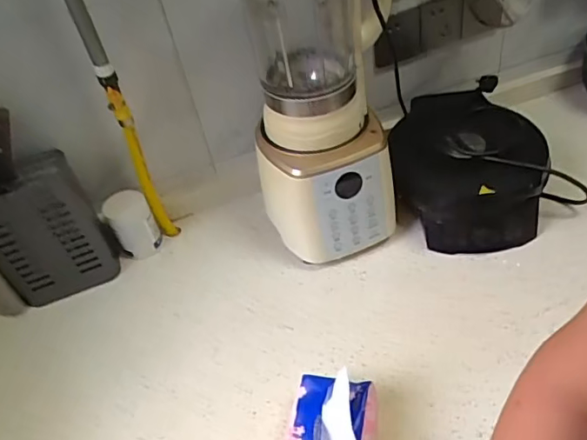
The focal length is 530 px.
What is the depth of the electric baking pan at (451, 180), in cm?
91.7
